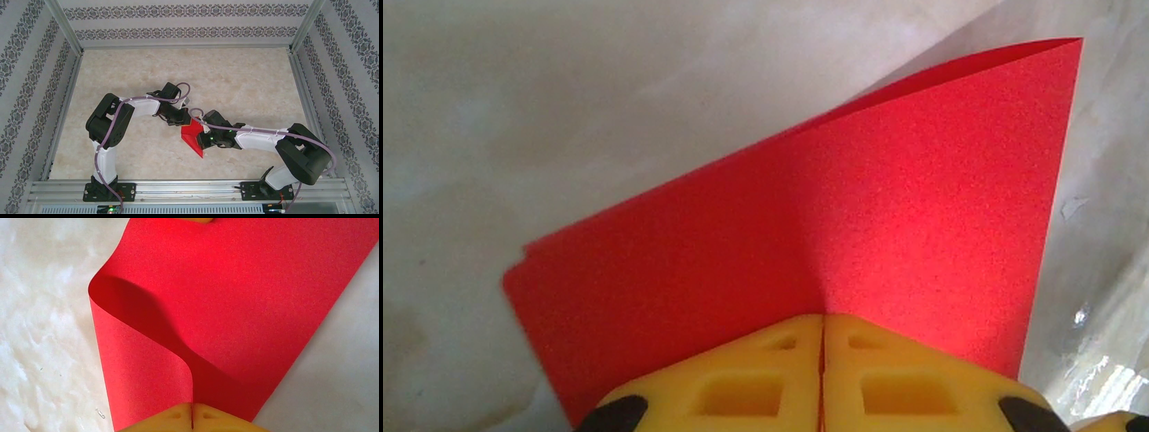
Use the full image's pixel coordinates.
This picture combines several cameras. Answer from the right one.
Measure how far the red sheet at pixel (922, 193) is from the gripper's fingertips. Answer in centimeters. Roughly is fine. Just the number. 3
